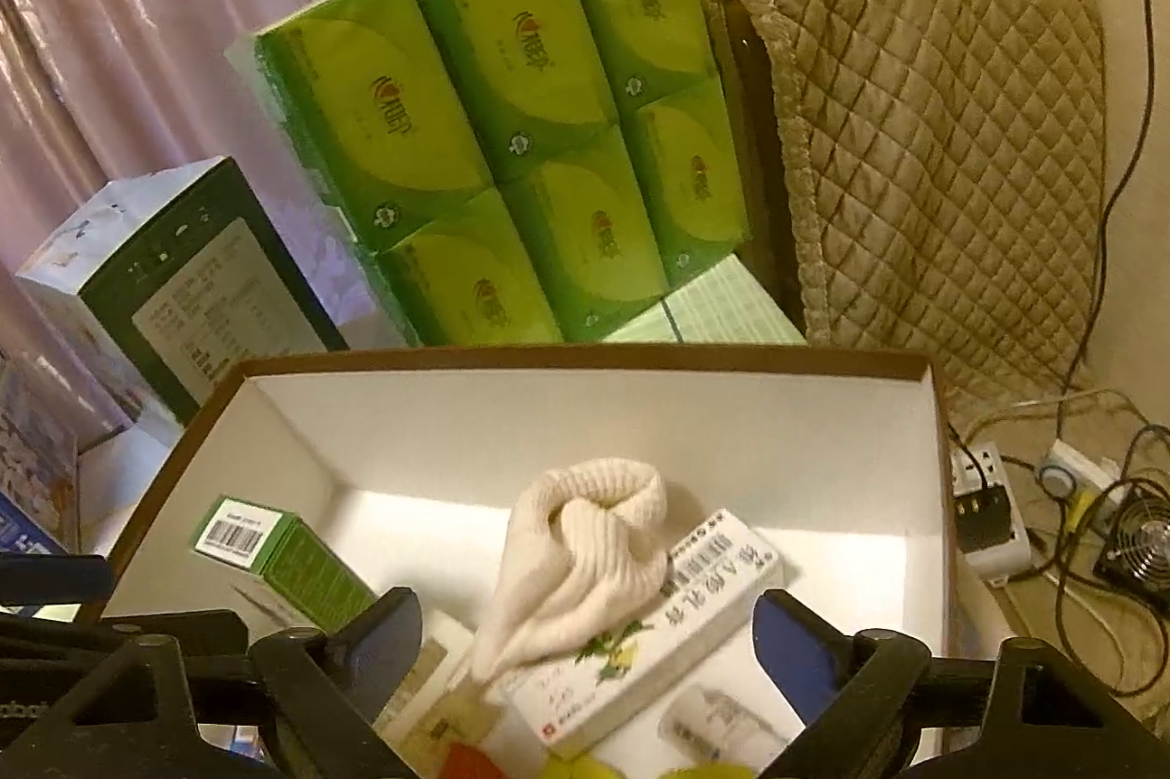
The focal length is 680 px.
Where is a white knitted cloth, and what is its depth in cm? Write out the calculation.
Pixel: (581, 561)
Endpoints: (502, 556), (653, 600)
Span in pixels = sqrt((653 - 502)^2 + (600 - 556)^2) = 157 px
Real span ≈ 6.2 cm
Depth = focal length * real span / span in pixels = 680 * 6.2 / 157 = 26.9 cm
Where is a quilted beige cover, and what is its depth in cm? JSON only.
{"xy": [933, 55], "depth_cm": 42.7}
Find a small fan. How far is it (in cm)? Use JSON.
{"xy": [1155, 549], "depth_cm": 48.4}
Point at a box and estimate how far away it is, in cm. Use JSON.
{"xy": [577, 211], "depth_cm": 38.1}
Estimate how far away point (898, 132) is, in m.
0.460
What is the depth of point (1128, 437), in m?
0.594
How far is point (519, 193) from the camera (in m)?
0.355
